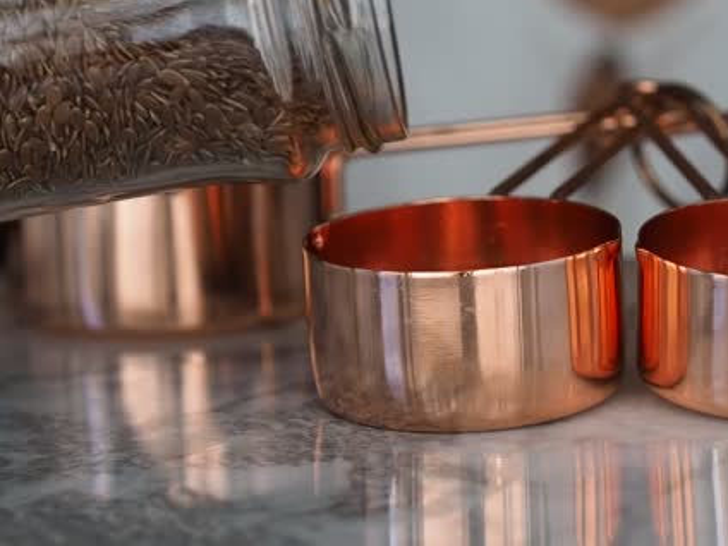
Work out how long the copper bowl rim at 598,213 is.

64 millimetres

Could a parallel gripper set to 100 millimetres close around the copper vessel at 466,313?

yes

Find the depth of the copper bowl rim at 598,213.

497 millimetres

